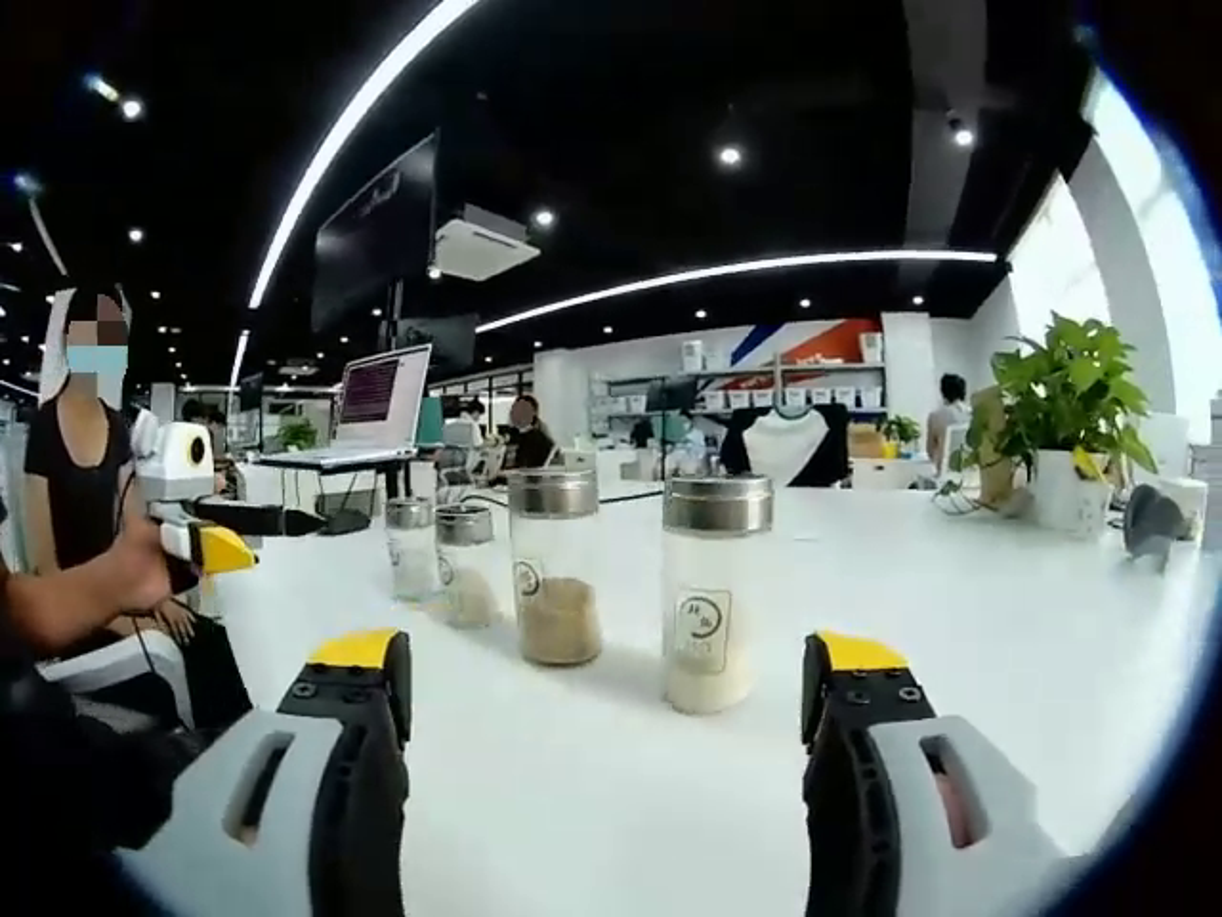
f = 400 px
sensor-to-brushed metal cap located at (x=701, y=505) distance: 16.6 cm
length estimate for the brushed metal cap located at (x=701, y=505): 4.8 cm
distance camera to the laptop: 84.5 cm
the brushed metal cap located at (x=701, y=505) width: 2.3 cm
